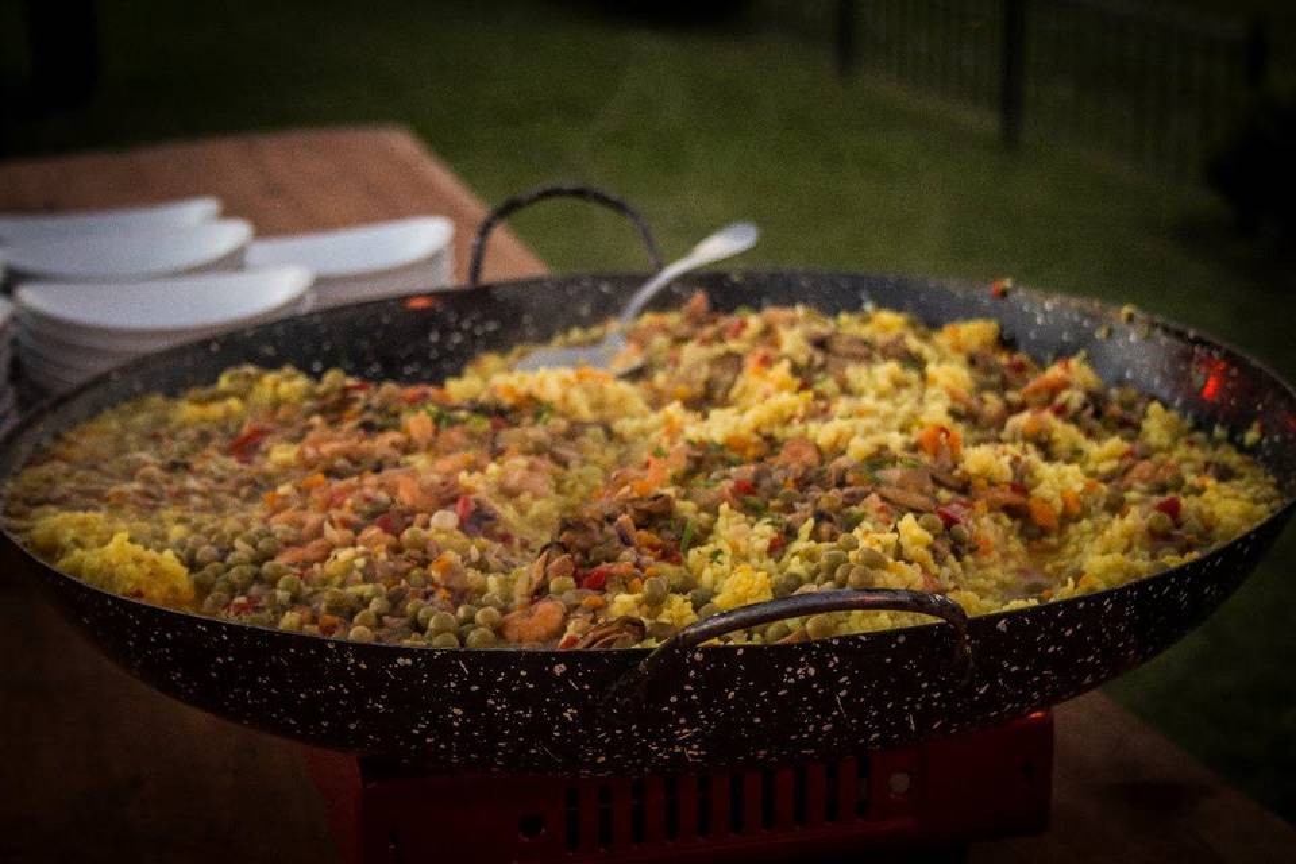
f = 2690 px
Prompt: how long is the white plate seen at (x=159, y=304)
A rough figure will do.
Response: 0.2 metres

